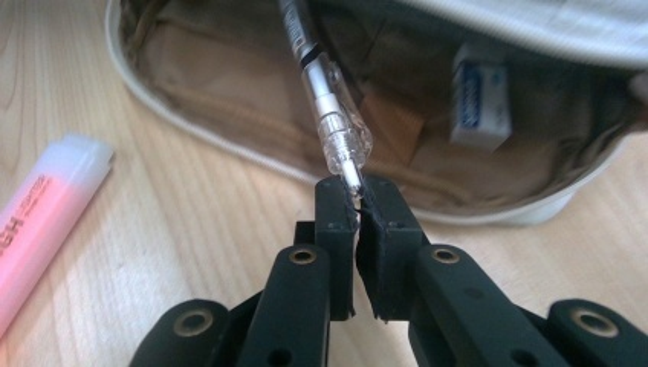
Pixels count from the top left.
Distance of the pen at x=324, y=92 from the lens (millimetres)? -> About 106 millimetres
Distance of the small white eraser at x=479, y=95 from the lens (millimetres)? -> About 125 millimetres
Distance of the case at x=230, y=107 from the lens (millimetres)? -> About 147 millimetres
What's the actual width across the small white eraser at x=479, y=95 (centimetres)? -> About 2.0 centimetres
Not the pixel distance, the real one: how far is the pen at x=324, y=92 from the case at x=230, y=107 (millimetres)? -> About 59 millimetres
